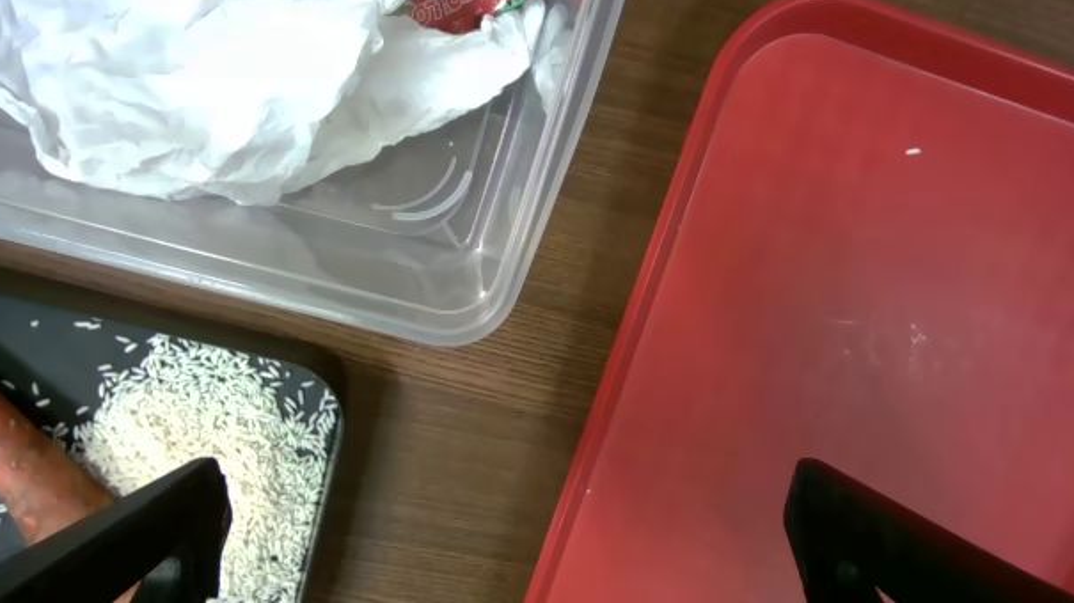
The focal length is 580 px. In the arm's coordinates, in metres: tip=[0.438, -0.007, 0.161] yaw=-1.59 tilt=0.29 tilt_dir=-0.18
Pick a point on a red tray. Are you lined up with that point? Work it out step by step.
Red tray: pixel (849, 336)
Going straight down, the gripper lands at: (492, 296)
Gap right in the image ≈ 0.169 m
Gap up in the image ≈ -0.019 m
Image right, in the arm's axes = (cos(yaw), sin(yaw)) = (cos(-1.59), sin(-1.59)) = (-0.019, -1.000)
Image up, in the arm's axes = (-sin(yaw), cos(yaw)) = (1.000, -0.019)
Move = gap right × image right + gap up × image up = 0.169 × (-0.019, -1.000) + (-0.019) × (1.000, -0.019) = (-0.022, -0.169) m
Goal = tip + move = (0.438, -0.007) + (-0.022, -0.169) = (0.416, -0.176) m
Distance to move = √((-0.022)² + (-0.169)²) = 0.170 m
Lined up (within 0.02 m)? 0.170 ≥ 0.02, so no
